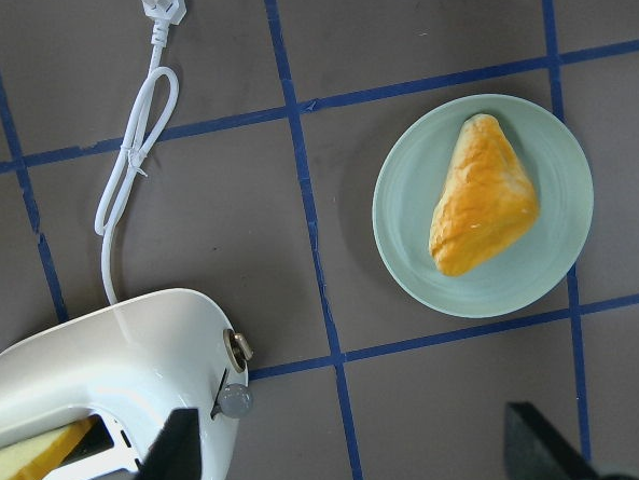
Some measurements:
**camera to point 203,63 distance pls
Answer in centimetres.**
43

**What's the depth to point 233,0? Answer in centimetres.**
42

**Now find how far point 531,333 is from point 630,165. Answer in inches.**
7

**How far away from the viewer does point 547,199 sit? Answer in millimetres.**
466

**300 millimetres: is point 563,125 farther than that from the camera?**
Yes

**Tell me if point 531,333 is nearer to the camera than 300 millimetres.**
No

